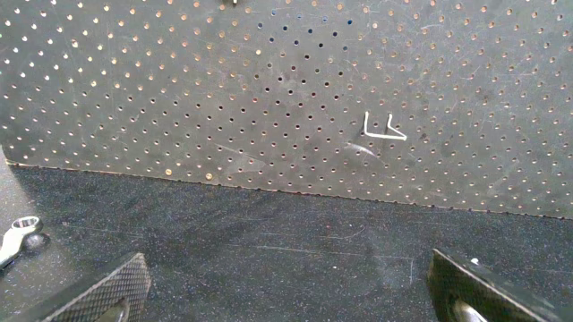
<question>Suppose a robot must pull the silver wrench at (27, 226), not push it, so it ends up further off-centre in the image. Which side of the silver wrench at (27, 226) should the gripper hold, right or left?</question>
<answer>left</answer>
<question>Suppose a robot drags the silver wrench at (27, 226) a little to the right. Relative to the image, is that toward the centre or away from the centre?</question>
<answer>toward the centre</answer>
